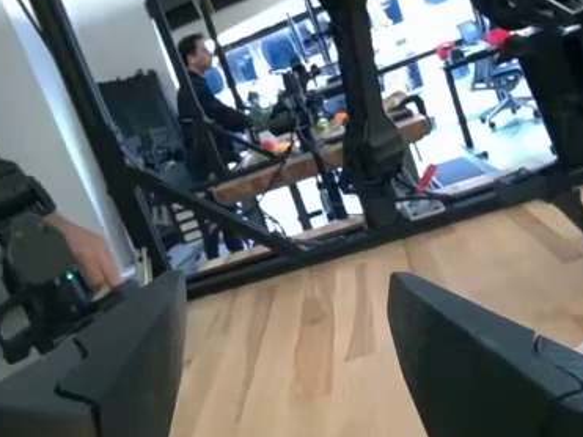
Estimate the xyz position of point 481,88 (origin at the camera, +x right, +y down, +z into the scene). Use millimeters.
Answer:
(1394, -958, 3875)

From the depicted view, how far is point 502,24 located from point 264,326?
1.363 feet

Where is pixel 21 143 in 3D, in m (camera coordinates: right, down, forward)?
(-2.119, -0.584, 3.843)

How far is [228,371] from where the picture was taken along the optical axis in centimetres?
55.7

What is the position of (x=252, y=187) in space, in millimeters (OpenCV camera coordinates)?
(-138, -105, 1759)

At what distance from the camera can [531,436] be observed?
6.6 cm

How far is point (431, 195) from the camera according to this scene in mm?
773

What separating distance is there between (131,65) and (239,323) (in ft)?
13.262

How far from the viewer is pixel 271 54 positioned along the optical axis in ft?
12.882

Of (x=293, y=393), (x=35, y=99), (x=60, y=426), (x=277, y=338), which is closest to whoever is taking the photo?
(x=60, y=426)

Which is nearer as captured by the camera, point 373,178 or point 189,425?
point 189,425

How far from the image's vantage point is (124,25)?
13.630 ft

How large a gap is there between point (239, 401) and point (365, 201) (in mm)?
367

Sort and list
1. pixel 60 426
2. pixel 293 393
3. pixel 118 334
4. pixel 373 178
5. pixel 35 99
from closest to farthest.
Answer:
pixel 60 426, pixel 118 334, pixel 293 393, pixel 373 178, pixel 35 99

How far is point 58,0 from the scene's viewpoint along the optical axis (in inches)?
28.02

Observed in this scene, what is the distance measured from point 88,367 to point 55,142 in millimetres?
4223

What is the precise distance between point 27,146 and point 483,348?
4.354m

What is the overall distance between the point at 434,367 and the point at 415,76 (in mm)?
4190

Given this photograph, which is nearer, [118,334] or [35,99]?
[118,334]

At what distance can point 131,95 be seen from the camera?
3.995 m

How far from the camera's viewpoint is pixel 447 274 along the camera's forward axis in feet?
1.961

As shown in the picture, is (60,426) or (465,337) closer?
(60,426)

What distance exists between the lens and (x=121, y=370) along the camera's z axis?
0.064 meters
